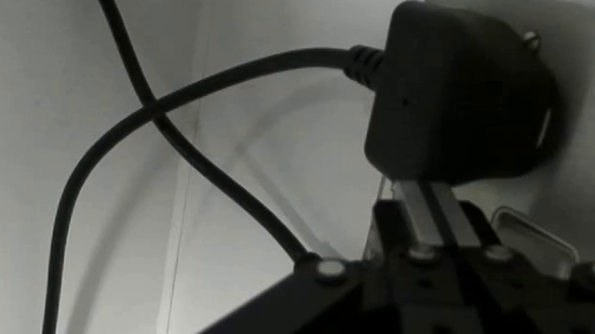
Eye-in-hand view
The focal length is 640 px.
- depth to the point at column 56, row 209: 13.3 in
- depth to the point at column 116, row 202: 13.9 in
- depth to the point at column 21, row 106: 12.1 in
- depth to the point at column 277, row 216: 11.0 in
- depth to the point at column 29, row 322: 14.0 in
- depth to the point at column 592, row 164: 6.0 in
